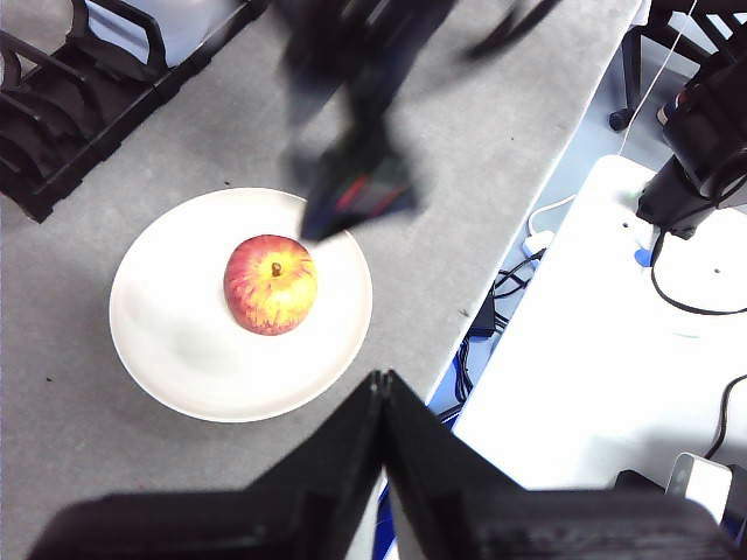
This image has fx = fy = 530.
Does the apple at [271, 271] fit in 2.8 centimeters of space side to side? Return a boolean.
False

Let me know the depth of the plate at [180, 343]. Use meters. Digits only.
0.418

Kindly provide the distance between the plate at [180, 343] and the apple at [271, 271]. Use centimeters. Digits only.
9.4

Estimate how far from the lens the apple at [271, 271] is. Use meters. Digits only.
0.406

